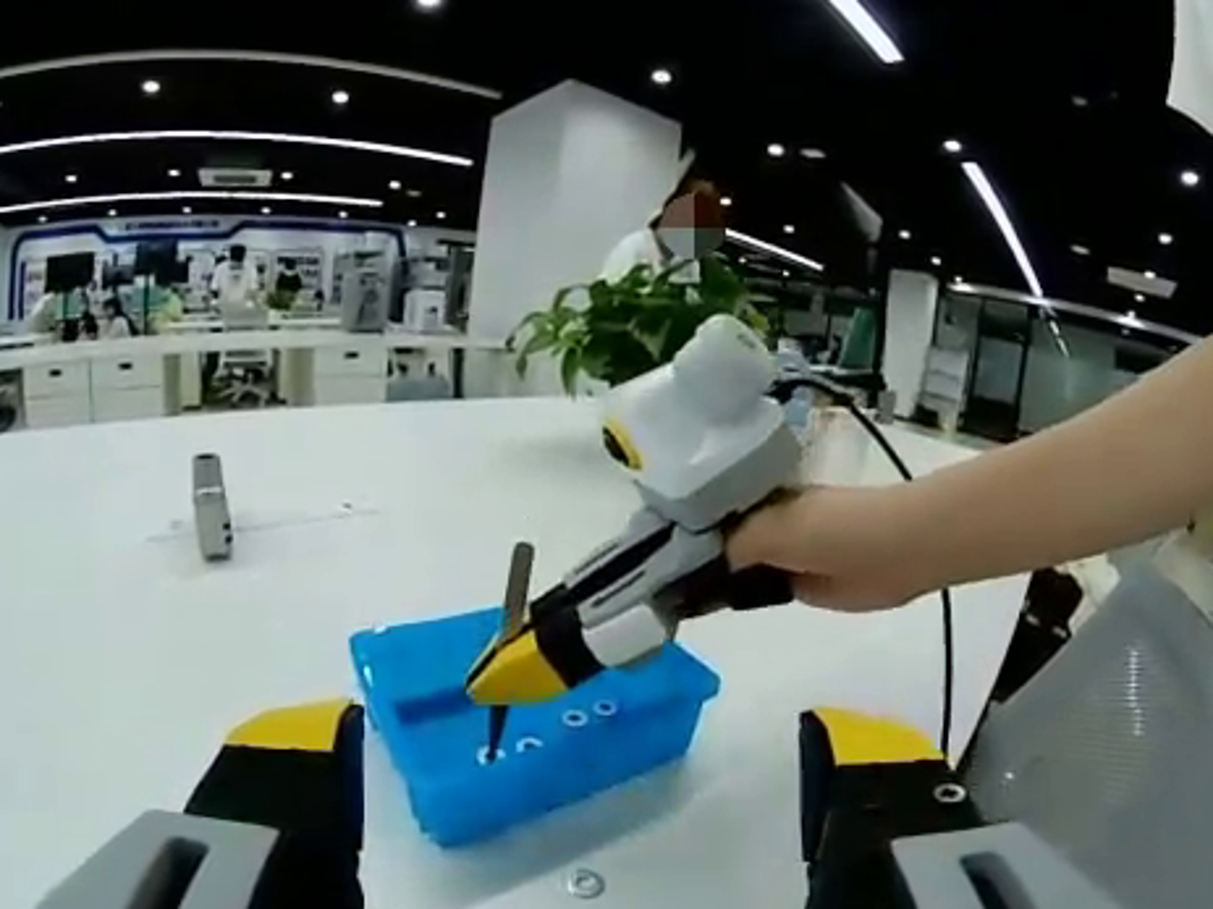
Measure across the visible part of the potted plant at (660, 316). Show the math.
Physical size ≈ 34.9 cm
Edge pixels: (517, 356), (744, 293)
Size in the image = √((744 - 517)² + (356 - 293)²) = 236 px
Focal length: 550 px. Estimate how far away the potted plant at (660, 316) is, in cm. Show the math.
Distance = focal length × physical size / size in the image = 550 × 34.9 / 236 = 81.3 cm
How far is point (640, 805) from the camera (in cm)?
23.6
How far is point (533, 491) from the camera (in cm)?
69.3
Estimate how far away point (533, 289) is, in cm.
311.9
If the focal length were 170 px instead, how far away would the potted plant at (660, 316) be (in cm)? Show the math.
Distance = focal length × physical size / size in the image = 170 × 34.9 / 236 = 25.1 cm
